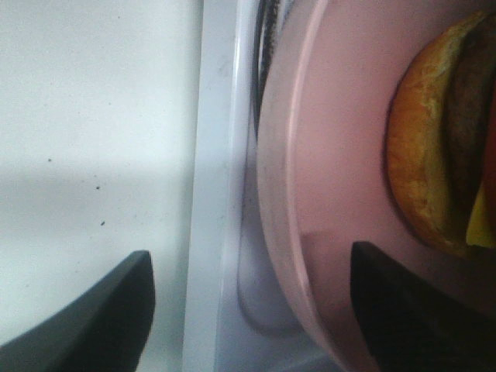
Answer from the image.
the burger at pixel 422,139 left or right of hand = right
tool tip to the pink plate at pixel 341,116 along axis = 57 mm
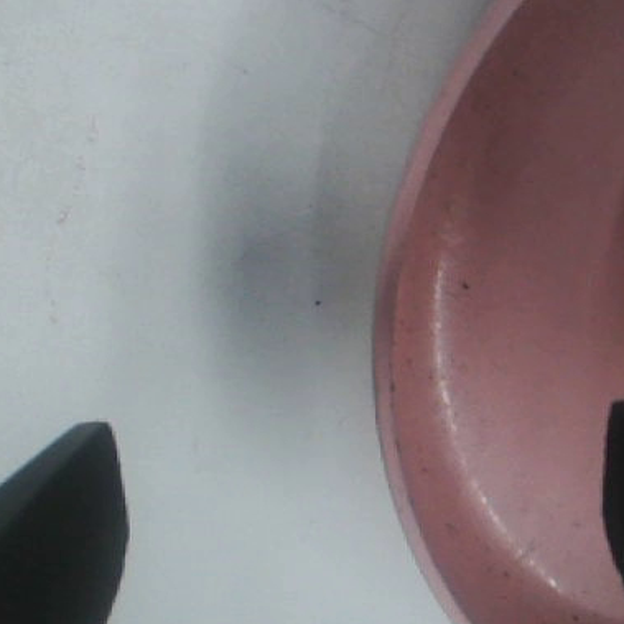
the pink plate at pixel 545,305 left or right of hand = right
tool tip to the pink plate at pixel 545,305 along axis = 50 mm
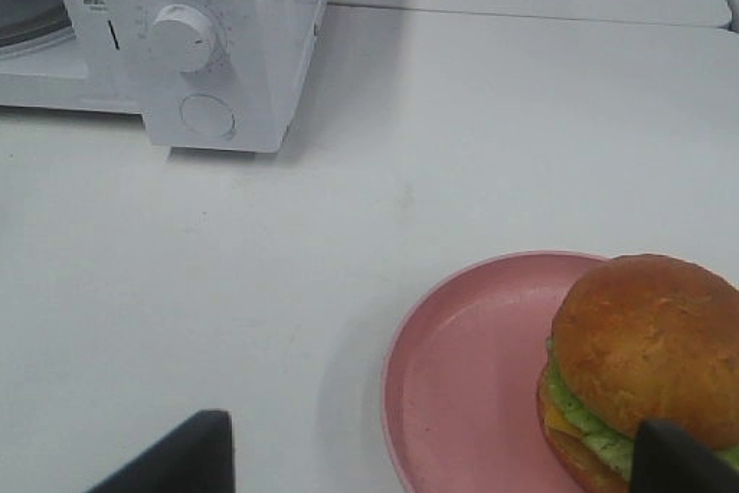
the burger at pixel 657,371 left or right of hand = right
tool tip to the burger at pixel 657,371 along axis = 176 mm
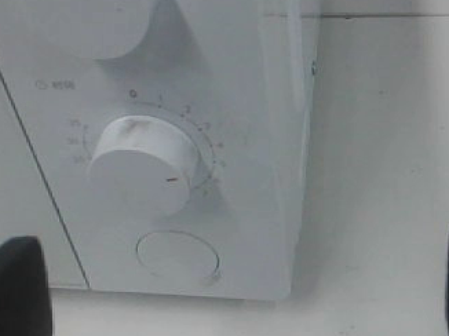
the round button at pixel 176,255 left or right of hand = left
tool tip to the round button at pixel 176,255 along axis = 140 mm
